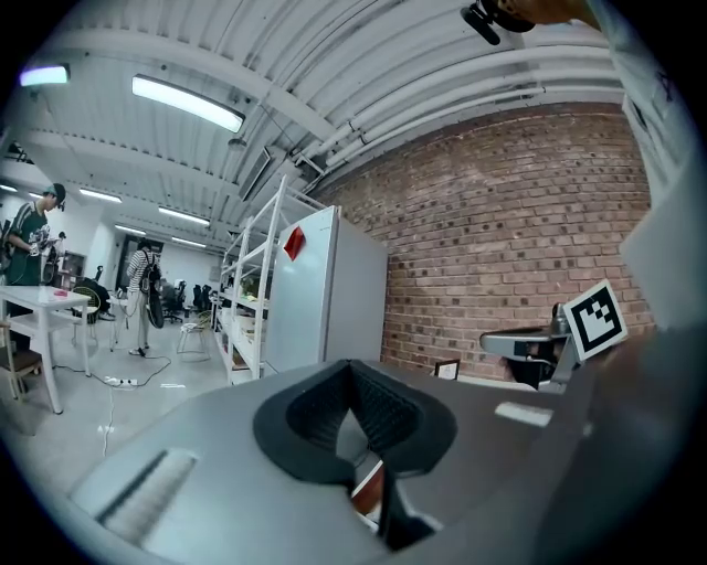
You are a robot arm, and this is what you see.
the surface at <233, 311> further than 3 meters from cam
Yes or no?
no
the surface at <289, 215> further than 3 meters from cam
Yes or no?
no
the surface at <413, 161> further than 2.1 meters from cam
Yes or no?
no
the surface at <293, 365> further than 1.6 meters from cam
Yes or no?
no
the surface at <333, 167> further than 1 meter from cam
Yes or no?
yes
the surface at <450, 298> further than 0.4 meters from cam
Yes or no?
yes
